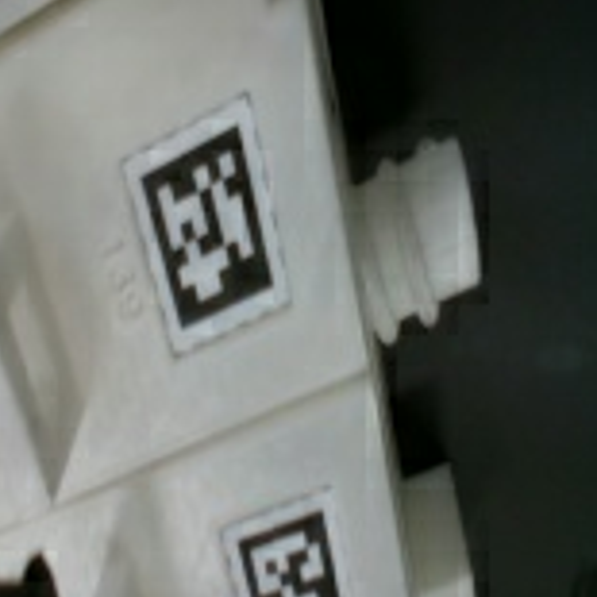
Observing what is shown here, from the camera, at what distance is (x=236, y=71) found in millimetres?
107

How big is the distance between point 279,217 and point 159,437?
0.039 m

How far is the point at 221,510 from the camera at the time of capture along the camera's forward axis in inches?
5.26

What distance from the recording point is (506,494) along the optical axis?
0.201m

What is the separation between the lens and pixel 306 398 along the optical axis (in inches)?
4.93

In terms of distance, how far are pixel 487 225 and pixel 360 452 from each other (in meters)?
0.070

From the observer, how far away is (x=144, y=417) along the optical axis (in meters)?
0.128

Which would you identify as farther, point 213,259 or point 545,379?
point 545,379

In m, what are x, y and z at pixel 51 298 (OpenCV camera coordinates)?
(-0.049, 0.000, 0.120)

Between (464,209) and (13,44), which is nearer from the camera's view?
(13,44)

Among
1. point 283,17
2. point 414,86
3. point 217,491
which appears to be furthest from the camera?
point 414,86

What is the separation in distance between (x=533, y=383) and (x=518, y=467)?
0.018 m

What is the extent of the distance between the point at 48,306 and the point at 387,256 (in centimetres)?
7.2

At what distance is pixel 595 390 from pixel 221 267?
0.427 ft

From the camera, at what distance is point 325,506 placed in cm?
13.2

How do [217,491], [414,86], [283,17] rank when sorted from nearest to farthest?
[283,17]
[217,491]
[414,86]

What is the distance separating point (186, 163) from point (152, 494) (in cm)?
4.5

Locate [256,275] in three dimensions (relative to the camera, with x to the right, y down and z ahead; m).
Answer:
(-0.008, -0.003, 0.118)

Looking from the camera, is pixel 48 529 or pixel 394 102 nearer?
pixel 48 529

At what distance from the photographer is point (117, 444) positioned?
0.130 meters

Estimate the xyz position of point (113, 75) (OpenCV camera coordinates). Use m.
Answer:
(-0.033, -0.022, 0.108)

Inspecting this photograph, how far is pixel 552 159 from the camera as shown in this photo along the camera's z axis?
0.565ft

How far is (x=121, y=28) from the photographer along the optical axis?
10.6 centimetres
